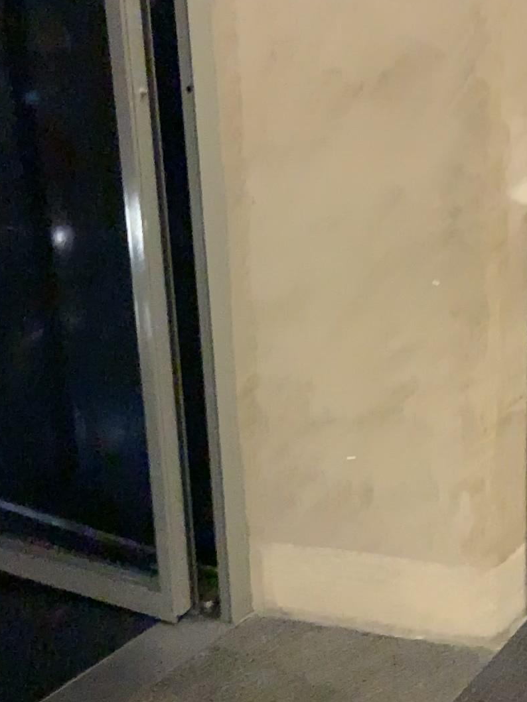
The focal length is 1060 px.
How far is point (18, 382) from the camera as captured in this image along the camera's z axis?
2.84 metres

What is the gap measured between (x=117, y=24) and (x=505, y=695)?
1.62 m

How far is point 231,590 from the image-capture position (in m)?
2.64

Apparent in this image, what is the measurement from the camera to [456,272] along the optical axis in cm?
219

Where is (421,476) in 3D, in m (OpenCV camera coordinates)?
(0.35, 0.28, 2.36)

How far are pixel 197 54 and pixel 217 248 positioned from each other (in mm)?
418

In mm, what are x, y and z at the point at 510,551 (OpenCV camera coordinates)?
(558, 452, 2371)

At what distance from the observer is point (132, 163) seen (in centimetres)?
228

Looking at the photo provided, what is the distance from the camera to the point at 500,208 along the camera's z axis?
212 centimetres

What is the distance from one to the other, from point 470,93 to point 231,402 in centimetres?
89

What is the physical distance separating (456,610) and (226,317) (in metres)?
0.86

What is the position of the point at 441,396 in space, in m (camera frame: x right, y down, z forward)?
(0.39, 0.10, 2.28)

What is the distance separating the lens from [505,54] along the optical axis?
2044mm

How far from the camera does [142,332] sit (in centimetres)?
243

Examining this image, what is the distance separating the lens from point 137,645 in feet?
8.19

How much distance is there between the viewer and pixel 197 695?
7.57 feet
